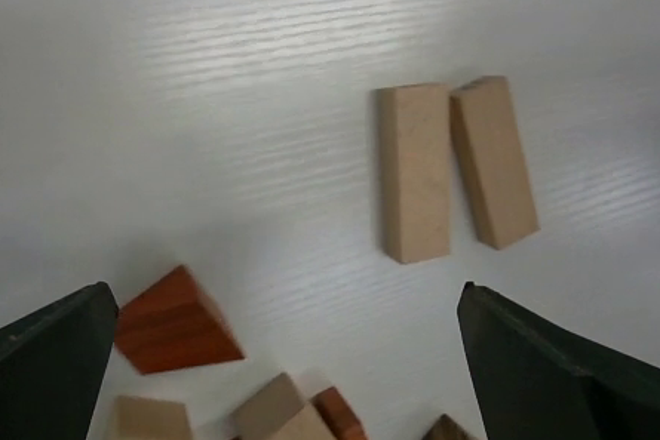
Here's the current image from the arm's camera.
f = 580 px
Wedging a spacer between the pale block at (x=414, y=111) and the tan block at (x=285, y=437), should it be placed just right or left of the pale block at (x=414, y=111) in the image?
left
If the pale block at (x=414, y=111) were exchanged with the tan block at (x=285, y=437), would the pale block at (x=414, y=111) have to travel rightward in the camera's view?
no
